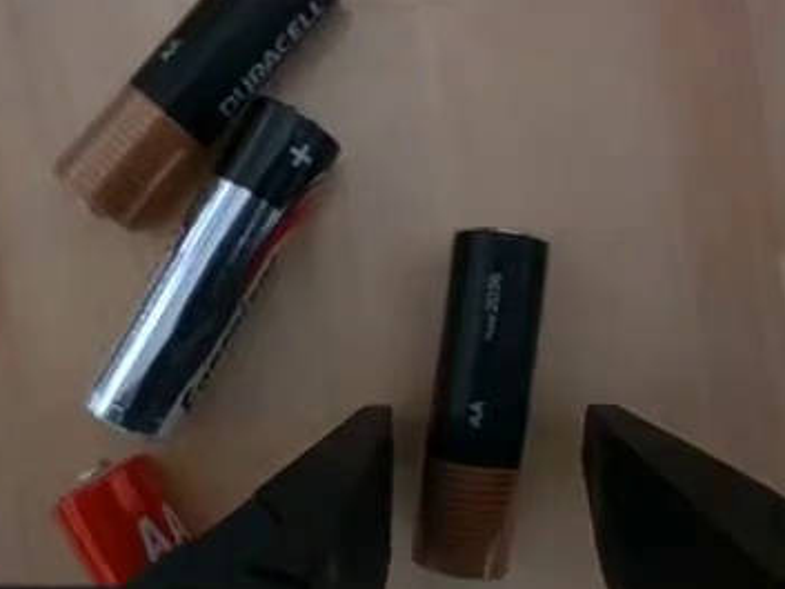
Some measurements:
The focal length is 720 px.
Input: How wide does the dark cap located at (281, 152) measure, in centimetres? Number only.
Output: 1.2
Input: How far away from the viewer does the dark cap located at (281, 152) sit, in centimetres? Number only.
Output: 9.6
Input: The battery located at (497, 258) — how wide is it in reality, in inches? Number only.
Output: 0.5
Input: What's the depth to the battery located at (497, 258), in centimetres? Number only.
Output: 9.7
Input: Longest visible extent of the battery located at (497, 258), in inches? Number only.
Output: 1.8
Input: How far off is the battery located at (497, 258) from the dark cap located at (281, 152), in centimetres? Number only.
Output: 3.2
